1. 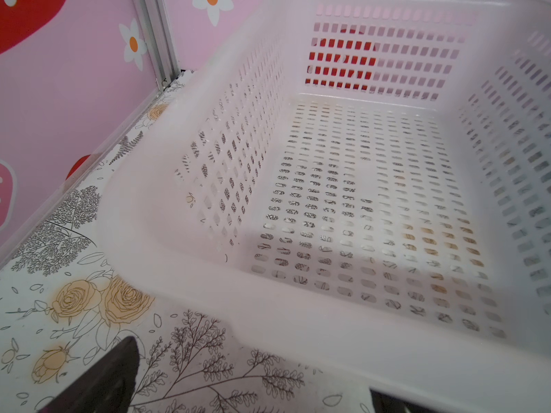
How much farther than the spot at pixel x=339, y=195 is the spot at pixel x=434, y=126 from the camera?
about 0.075 m
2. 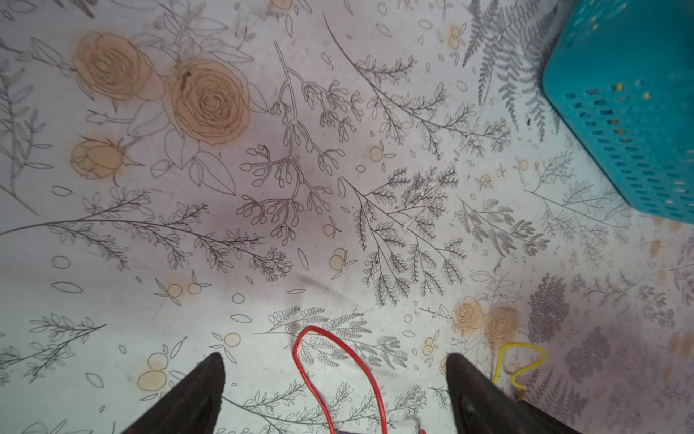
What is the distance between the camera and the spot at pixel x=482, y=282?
about 0.196 m
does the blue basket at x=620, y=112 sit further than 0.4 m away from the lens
no
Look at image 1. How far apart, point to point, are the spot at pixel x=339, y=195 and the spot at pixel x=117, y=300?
about 0.197 m
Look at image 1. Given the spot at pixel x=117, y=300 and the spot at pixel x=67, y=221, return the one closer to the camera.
the spot at pixel x=117, y=300
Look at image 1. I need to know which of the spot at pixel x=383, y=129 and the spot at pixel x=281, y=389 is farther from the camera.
the spot at pixel x=383, y=129
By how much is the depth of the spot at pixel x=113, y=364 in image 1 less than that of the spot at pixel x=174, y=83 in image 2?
0.050 m
